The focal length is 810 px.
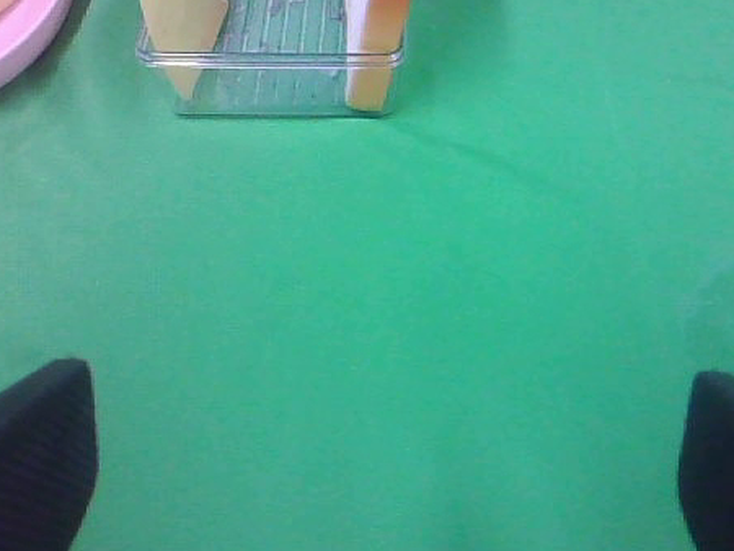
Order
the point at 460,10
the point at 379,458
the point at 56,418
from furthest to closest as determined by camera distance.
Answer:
the point at 460,10, the point at 379,458, the point at 56,418

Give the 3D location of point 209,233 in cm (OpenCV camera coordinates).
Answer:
(-7.5, -2.0, 39.4)

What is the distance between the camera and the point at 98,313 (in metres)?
0.375

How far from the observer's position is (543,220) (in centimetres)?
39.0

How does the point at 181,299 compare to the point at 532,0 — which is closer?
the point at 181,299

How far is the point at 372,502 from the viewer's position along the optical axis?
0.328m

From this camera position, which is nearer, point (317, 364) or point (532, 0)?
point (317, 364)

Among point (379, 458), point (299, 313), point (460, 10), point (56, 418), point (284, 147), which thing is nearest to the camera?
point (56, 418)

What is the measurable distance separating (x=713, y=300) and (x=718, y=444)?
0.910 ft

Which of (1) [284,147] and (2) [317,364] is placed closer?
(2) [317,364]

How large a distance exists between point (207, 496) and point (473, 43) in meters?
0.278

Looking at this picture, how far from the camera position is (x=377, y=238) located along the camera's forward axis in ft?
1.275

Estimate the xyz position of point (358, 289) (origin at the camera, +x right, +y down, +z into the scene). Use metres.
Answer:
(-0.004, 0.006, 0.375)

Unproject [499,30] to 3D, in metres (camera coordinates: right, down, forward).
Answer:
(0.076, -0.141, 0.458)

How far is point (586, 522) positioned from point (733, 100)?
0.793ft

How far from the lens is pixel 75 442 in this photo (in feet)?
0.376

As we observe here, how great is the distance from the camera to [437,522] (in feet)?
1.062

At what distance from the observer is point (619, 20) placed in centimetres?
45.9

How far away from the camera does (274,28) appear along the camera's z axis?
46.3 centimetres

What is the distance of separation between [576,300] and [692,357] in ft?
0.176

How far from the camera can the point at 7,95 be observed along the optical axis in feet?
1.453

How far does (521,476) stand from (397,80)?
220 mm

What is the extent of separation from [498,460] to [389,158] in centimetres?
16.1
